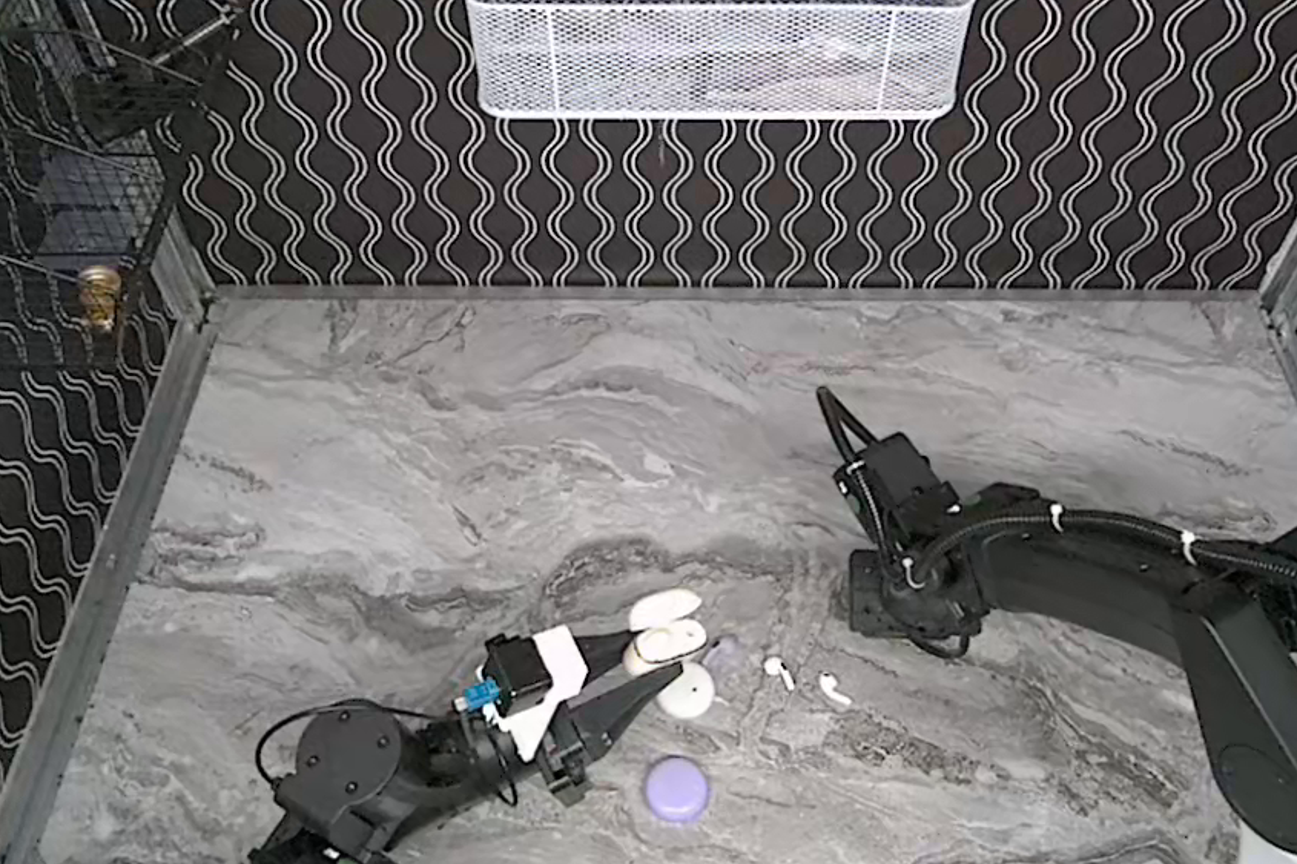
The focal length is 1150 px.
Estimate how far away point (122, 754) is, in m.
0.915
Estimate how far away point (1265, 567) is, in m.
0.565
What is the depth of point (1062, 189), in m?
1.172
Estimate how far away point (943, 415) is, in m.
1.129
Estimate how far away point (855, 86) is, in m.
0.916
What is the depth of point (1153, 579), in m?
0.573
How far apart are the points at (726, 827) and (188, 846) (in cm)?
41.0
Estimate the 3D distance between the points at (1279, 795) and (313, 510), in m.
0.819
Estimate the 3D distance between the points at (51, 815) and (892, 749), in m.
0.665
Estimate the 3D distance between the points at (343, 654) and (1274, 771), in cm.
71.5
